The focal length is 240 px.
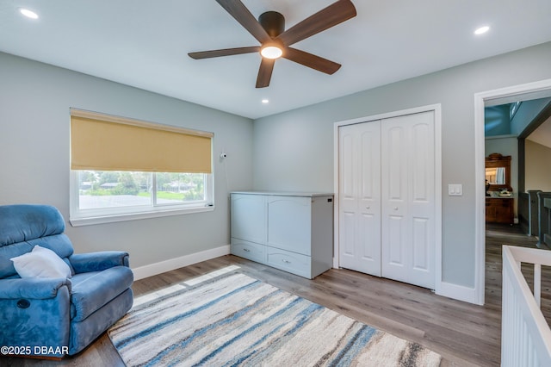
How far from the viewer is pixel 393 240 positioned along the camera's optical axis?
2980mm

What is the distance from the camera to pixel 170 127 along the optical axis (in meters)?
3.42

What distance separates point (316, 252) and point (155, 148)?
2621 mm

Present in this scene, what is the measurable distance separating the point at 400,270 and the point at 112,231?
3565mm

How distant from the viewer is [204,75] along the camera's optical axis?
271cm

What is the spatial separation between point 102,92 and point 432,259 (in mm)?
4308

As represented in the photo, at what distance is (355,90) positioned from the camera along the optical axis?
3168 millimetres

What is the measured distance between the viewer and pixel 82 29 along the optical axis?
6.29 ft

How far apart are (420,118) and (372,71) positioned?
0.80 metres

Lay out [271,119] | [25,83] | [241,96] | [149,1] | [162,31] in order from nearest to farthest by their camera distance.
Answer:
[149,1] → [162,31] → [25,83] → [241,96] → [271,119]

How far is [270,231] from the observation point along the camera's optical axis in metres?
3.54

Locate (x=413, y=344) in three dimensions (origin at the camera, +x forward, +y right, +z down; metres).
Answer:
(1.83, 1.07, 1.24)

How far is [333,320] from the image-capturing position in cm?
215

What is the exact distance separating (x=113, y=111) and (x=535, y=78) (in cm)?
442

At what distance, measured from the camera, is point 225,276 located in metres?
3.12

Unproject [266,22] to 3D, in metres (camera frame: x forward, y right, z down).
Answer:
(1.71, -0.07, -1.16)

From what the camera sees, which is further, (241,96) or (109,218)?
(241,96)

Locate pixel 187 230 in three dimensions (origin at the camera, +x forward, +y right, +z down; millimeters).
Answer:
(3598, -1341, 713)

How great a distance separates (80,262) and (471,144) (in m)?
4.05

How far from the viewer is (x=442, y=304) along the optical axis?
2428 mm

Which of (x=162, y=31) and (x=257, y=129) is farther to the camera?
(x=257, y=129)

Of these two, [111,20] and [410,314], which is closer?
[111,20]

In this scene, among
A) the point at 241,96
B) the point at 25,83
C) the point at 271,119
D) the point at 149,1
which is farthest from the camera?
the point at 271,119
